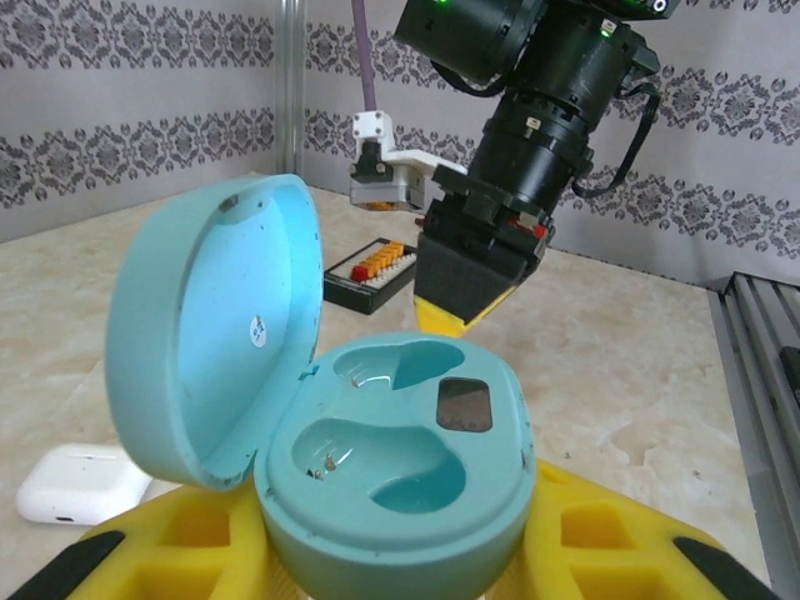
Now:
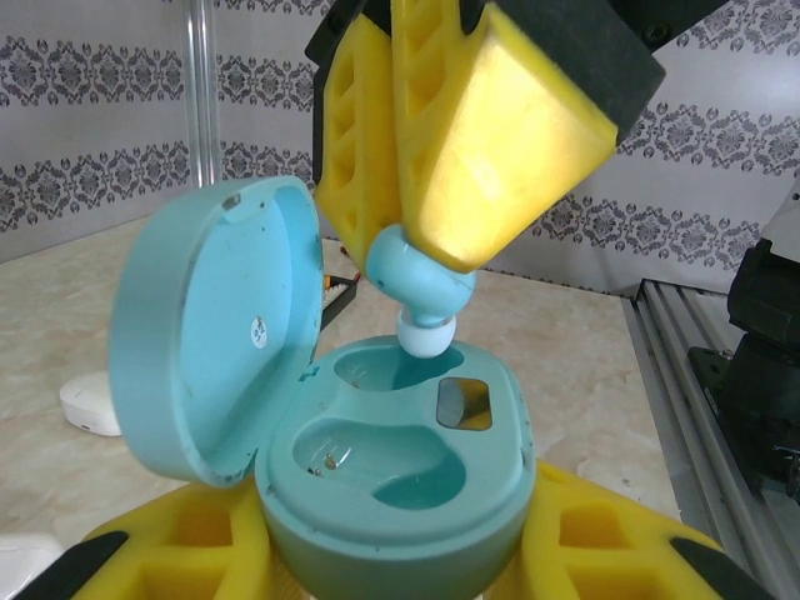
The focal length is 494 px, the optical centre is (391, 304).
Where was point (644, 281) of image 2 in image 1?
[735, 275]
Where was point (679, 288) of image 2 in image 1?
[775, 284]
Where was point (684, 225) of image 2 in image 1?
[789, 216]
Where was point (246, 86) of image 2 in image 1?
[333, 55]
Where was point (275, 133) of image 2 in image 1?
[358, 102]
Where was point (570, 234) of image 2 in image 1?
[656, 219]
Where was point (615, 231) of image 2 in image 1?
[708, 219]
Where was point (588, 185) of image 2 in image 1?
[683, 168]
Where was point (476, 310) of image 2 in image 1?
[549, 290]
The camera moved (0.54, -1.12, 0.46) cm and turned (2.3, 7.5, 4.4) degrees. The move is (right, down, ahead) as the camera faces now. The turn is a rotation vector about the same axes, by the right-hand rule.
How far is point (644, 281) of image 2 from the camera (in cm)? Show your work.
In image 1: (735, 275)
Lens distortion: small
Corrected for the turn = (735, 275) rotated by (-2.3, -7.5, -4.4) degrees = (644, 274)
Shift in y = 274 − 281 = -7 px, too small to triangulate
Depth ≈ 70.9 cm
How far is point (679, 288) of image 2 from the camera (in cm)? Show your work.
In image 1: (775, 284)
Lens distortion: small
Corrected for the turn = (775, 284) rotated by (-2.3, -7.5, -4.4) degrees = (678, 280)
Shift in y = 280 − 288 = -8 px, too small to triangulate
Depth ≈ 69.4 cm
